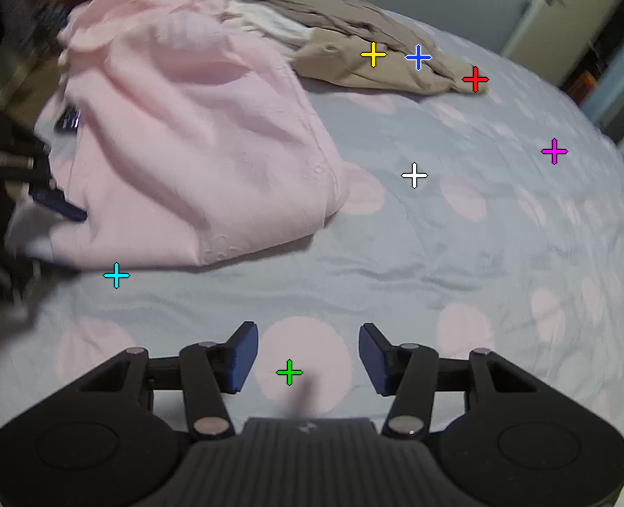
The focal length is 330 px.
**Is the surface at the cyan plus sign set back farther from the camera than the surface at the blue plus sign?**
No.

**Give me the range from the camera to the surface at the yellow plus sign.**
38.0 centimetres.

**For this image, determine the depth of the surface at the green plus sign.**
21.1 centimetres.

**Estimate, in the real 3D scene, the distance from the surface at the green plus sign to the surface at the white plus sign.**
24.9 centimetres.

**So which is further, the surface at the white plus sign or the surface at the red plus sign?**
The surface at the red plus sign.

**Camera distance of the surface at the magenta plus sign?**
56.9 centimetres.

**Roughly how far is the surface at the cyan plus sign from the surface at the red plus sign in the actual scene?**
67.3 centimetres.

